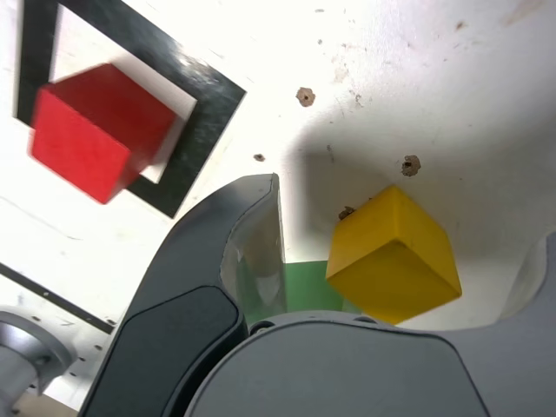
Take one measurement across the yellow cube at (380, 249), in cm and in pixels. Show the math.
Actual size ≈ 5.3 cm
Edge pixels: (354, 213), (425, 310)
Apparent size = √((425 − 354)² + (310 − 213)²) = 120 px
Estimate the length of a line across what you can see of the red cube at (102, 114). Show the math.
Actual size ≈ 5.5 cm
Edge pixels: (61, 176), (128, 78)
Apparent size = √((128 − 61)² + (176 − 78)²) = 119 px
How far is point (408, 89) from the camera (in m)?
0.13
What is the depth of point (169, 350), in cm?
6.4
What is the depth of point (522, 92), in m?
0.12
